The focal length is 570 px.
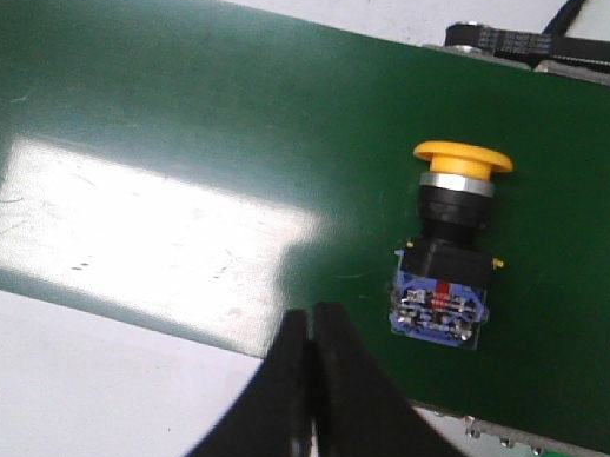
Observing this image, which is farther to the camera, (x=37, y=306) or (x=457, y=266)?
(x=37, y=306)

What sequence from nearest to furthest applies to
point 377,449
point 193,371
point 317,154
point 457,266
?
point 377,449 → point 457,266 → point 317,154 → point 193,371

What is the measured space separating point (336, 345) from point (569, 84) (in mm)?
192

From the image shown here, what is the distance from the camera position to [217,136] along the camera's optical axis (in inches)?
9.52

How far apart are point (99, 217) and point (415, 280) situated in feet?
0.431

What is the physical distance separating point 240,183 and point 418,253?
0.078 metres

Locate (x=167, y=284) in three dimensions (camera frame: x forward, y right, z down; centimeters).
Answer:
(24.0, -5.6, 2.3)

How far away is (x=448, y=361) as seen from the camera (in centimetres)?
23.6

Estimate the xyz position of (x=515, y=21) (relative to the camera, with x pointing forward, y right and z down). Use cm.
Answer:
(30.1, 11.2, -11.0)

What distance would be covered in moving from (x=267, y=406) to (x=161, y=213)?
0.568ft

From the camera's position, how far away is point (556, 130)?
0.775 ft

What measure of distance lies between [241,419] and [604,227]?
0.677 feet

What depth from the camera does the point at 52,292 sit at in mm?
242

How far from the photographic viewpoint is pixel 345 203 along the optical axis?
0.785 ft

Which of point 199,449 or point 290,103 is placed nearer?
point 199,449

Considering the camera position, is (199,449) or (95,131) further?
(95,131)

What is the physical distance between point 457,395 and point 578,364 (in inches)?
1.97

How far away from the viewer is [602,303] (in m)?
0.234

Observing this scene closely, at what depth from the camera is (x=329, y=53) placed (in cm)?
24.1

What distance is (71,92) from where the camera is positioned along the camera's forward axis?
0.802ft

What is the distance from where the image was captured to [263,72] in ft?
0.794

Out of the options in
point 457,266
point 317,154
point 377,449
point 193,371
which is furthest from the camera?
point 193,371

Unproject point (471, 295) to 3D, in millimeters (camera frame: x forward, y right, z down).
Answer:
(220, 63, 25)
